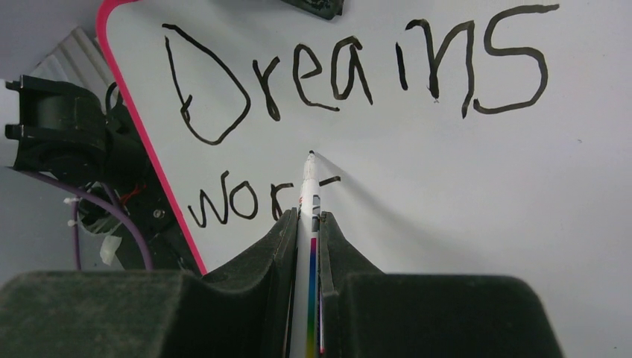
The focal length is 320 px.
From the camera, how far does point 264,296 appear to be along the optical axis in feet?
0.210

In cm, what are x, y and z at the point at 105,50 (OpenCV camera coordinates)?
(-12.5, -7.4, 18.5)

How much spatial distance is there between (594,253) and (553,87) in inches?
4.22

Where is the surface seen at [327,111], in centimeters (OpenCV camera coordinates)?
(0.3, -3.6, 17.7)

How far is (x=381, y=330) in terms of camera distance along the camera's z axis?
0.101 feet

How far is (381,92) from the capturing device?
166mm

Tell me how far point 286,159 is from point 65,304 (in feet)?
0.547

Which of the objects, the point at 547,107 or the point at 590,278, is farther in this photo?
the point at 590,278

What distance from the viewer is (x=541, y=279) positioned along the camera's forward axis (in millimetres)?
202

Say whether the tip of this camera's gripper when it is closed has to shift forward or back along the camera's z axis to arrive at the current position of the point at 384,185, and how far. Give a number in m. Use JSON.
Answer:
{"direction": "forward", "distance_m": 0.043}

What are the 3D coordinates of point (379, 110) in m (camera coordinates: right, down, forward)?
(0.031, -0.036, 0.171)

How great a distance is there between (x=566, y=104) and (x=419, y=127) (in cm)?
6.7

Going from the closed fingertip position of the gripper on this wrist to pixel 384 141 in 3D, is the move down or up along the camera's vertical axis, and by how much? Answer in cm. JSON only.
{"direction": "up", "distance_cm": 3.9}

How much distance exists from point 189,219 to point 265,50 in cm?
13.9

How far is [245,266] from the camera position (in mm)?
84

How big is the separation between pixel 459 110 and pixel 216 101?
13.3 centimetres

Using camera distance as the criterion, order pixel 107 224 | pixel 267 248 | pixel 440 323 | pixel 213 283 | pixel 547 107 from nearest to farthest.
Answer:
pixel 440 323 → pixel 213 283 → pixel 267 248 → pixel 547 107 → pixel 107 224

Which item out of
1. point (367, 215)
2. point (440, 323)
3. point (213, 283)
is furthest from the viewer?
point (367, 215)

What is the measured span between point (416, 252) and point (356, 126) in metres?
0.094

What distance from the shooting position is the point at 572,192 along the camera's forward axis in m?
0.171

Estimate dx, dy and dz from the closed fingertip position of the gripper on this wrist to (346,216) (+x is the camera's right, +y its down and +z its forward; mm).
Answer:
(22, 6, 60)

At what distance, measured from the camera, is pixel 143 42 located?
178 mm

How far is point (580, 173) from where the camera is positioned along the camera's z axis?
0.166 m

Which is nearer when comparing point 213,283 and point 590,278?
point 213,283

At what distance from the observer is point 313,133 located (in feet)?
0.606

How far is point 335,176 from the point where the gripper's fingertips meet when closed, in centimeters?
5.3

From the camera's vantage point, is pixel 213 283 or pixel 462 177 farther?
pixel 462 177
